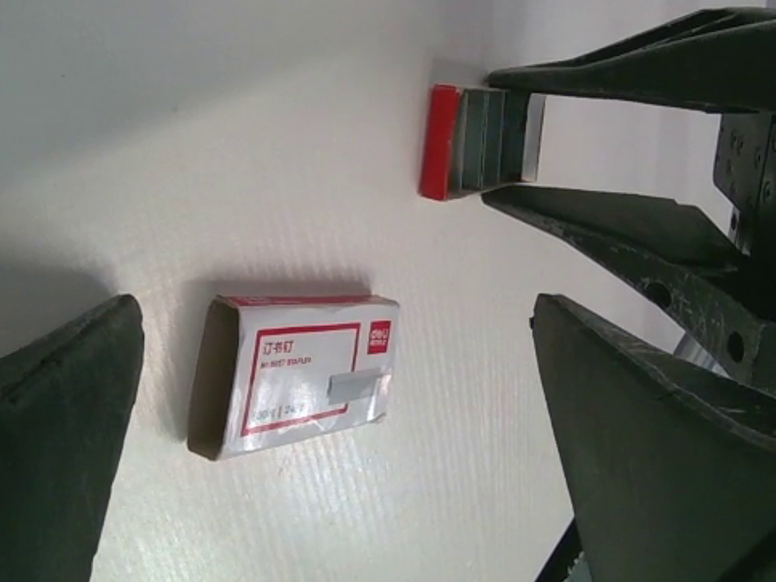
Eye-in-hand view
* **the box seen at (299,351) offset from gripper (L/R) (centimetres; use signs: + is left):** 1
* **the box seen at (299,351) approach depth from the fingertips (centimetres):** 1
